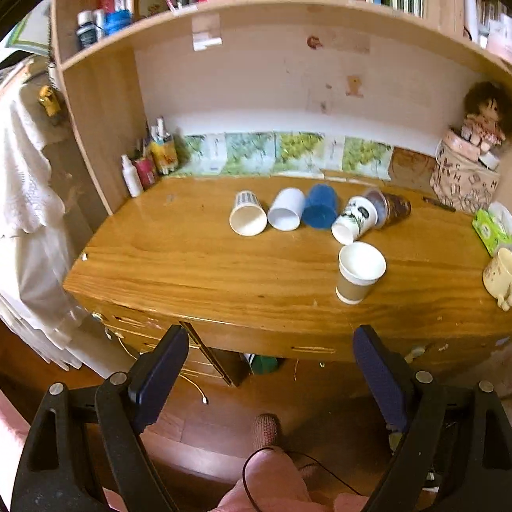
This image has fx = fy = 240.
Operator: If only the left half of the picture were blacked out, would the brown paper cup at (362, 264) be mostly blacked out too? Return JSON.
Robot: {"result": "no"}
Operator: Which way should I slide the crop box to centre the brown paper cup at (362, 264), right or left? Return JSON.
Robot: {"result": "right"}
